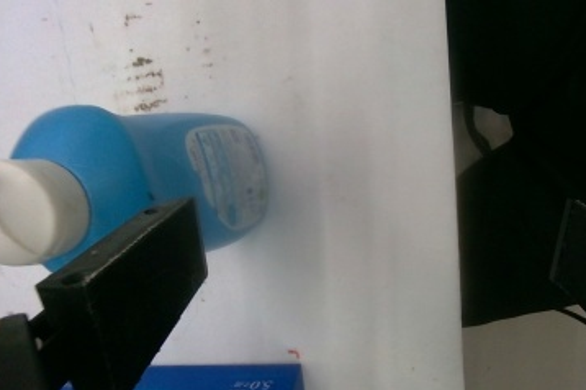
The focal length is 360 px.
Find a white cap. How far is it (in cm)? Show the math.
Location: (36, 210)
Endpoints: (42, 159), (42, 263)
Apparent size = 263 - 159 = 104 px
True size ~ 3.2 cm
Distance = focal length * true size / apparent size = 360 * 3.2 / 104 = 11.1 cm
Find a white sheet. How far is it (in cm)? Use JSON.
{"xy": [356, 99], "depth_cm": 27.3}
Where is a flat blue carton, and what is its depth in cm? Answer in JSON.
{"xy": [223, 377], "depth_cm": 30.3}
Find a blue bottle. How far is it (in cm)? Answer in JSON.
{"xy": [167, 176], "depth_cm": 15.2}
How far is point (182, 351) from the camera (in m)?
0.319
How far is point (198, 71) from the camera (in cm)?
27.9
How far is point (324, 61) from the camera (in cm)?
27.1
